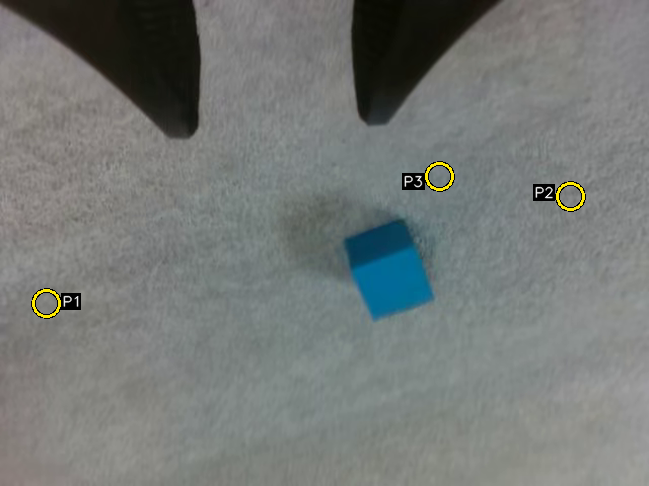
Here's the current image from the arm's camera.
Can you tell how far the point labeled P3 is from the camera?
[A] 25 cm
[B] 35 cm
[B] 35 cm
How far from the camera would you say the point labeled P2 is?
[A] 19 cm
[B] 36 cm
[B] 36 cm
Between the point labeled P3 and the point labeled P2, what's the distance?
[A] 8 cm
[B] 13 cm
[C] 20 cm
[A] 8 cm
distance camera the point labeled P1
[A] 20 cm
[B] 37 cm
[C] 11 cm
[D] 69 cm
[B] 37 cm
